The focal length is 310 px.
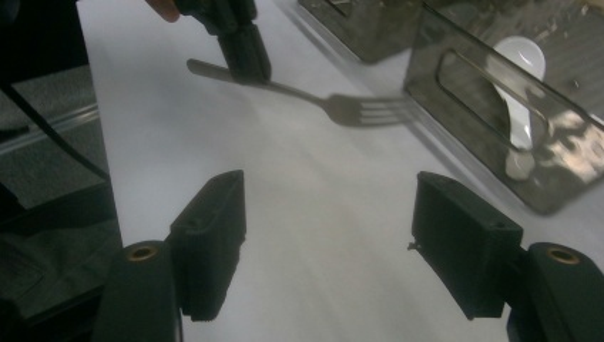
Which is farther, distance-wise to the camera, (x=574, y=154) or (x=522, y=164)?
(x=522, y=164)

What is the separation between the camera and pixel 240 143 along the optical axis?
24.9 centimetres

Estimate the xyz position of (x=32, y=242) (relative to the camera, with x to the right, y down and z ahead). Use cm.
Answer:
(-23.8, 6.3, 27.1)

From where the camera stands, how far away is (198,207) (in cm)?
7.7

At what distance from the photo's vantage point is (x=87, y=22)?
0.358m

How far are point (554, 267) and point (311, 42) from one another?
30.5 cm

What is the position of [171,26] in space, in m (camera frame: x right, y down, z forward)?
(-0.146, -0.163, 0.346)

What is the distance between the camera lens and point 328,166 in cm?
23.3

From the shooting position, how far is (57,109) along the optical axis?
117.6cm

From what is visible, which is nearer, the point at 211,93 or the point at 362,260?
the point at 362,260

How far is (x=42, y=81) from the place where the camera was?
1261 mm

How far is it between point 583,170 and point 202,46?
327mm

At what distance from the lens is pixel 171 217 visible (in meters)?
0.215

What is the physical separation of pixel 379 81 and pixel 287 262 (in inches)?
7.23

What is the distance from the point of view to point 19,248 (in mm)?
265

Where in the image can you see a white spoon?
[520, 67]

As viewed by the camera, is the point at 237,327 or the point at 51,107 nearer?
the point at 237,327

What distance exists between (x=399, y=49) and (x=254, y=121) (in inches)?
6.24
